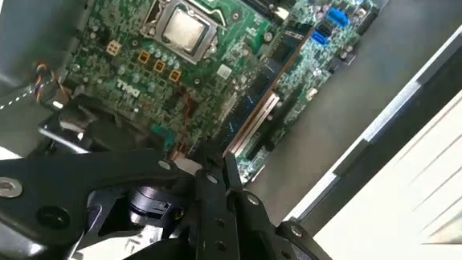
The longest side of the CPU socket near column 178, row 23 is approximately 7.2 centimeters.
